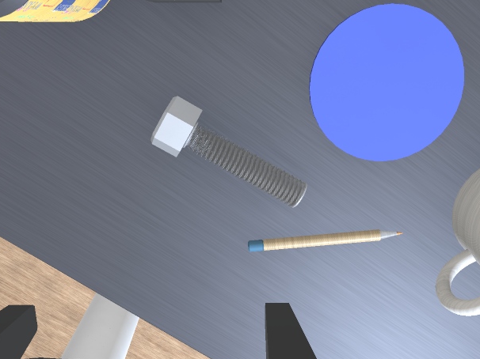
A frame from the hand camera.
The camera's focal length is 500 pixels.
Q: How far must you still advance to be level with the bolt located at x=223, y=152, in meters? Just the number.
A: 0.19
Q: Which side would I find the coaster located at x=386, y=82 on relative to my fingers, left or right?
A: right
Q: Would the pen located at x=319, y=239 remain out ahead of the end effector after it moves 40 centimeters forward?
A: no
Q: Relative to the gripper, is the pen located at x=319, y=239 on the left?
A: no
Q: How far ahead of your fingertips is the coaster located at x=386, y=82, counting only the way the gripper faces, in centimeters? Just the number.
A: 21
